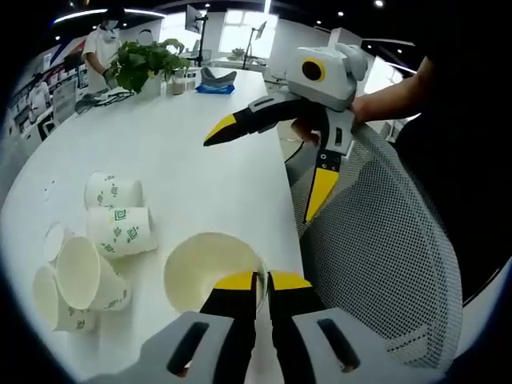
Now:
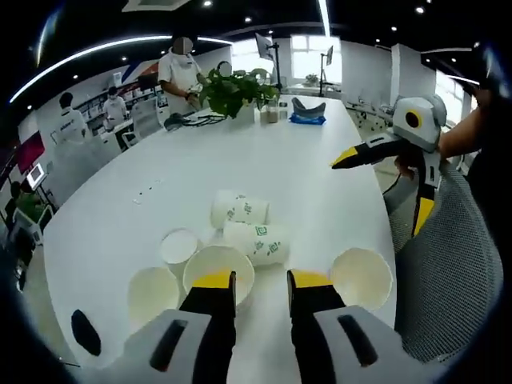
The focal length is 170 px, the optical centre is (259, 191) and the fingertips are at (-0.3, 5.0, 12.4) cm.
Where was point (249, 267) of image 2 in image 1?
[98, 259]
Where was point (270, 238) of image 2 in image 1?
[129, 222]
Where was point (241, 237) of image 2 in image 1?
[100, 224]
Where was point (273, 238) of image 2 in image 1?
[132, 222]
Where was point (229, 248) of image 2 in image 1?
[83, 238]
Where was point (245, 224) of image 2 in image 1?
[108, 208]
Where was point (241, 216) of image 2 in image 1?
[108, 200]
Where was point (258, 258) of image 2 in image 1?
[121, 247]
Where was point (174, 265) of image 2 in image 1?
[51, 262]
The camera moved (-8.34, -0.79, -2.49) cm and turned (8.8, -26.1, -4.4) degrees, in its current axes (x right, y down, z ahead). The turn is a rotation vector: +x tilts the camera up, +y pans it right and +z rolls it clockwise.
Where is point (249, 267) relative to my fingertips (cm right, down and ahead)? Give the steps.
In image 1: (98, 259)
Lens distortion: too large to triangulate
Estimated depth ≈ 15.4 cm
Right of the camera ≈ -1.0 cm
Down from the camera ≈ 7.4 cm
Offset = (right, down, depth) − fingertips = (-1.0, 7.4, 15.4) − (-0.3, 5.0, 12.4) = (-0.7, 2.4, 3.0) cm
Between the fingers? no
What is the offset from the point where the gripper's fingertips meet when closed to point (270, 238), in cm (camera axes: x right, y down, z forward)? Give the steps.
In image 1: (129, 222)
Lens distortion: too large to triangulate
Estimated depth ≈ 20.8 cm
Right of the camera ≈ 1.4 cm
Down from the camera ≈ 5.9 cm
Offset = (right, down, depth) − fingertips = (1.4, 5.9, 20.8) − (-0.3, 5.0, 12.4) = (1.7, 0.9, 8.4) cm
Between the fingers? no
